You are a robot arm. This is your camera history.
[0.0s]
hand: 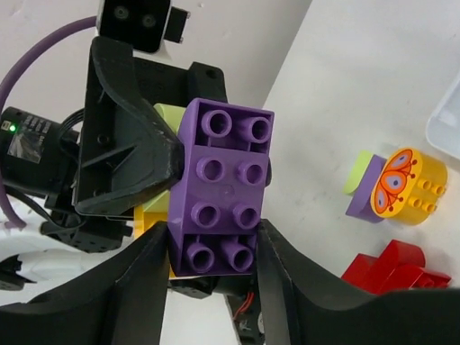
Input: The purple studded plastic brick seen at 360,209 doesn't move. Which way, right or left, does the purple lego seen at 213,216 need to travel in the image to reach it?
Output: Right
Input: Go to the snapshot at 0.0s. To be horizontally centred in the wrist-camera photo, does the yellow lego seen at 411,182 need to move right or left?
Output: Left
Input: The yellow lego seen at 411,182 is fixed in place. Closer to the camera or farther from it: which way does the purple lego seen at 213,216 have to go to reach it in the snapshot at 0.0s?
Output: Farther
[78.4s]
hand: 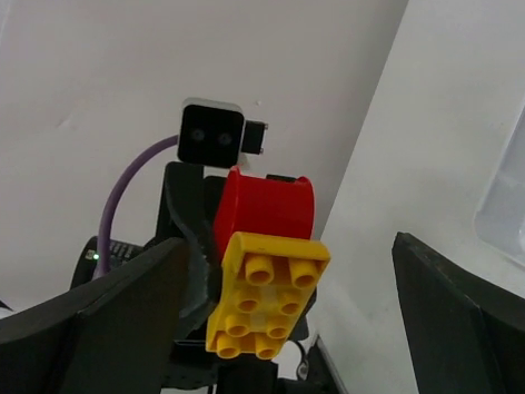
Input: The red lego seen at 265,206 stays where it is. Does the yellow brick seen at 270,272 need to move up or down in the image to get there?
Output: Up
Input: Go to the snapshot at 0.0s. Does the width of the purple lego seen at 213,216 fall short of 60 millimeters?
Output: Yes
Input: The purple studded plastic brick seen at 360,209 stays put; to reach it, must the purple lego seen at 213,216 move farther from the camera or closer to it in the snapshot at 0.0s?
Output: Farther
